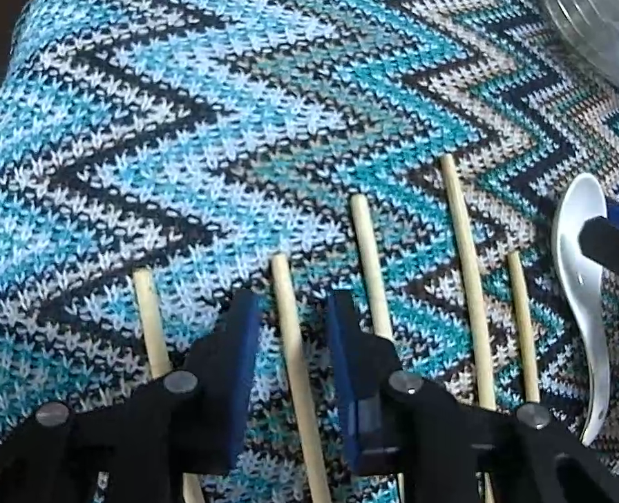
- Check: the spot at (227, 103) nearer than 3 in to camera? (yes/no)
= No.
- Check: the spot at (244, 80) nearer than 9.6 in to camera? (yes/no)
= Yes.
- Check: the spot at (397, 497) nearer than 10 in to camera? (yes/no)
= Yes.
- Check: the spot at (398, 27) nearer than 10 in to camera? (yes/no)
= Yes.
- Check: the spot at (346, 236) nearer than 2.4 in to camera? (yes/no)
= No.
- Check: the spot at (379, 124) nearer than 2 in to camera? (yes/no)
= No.
